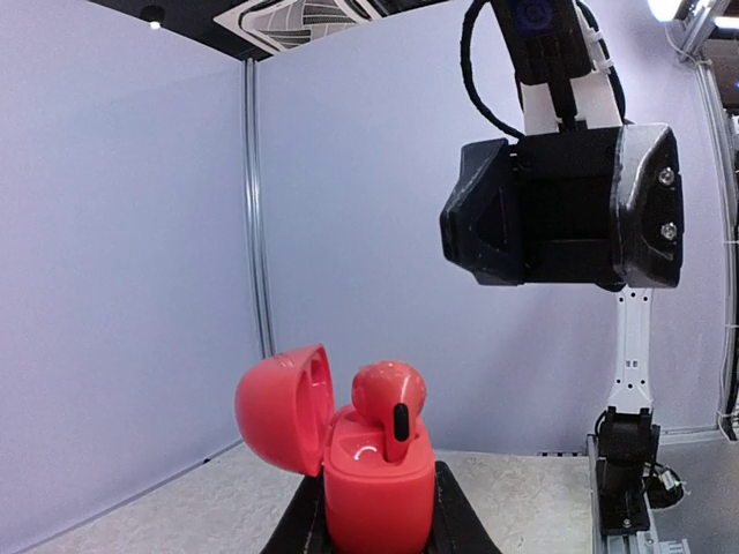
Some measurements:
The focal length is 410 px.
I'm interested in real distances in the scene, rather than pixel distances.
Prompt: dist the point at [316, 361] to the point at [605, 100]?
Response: 6.9 inches.

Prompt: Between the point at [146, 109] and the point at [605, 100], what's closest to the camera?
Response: The point at [605, 100].

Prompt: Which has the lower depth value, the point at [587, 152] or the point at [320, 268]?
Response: The point at [587, 152].

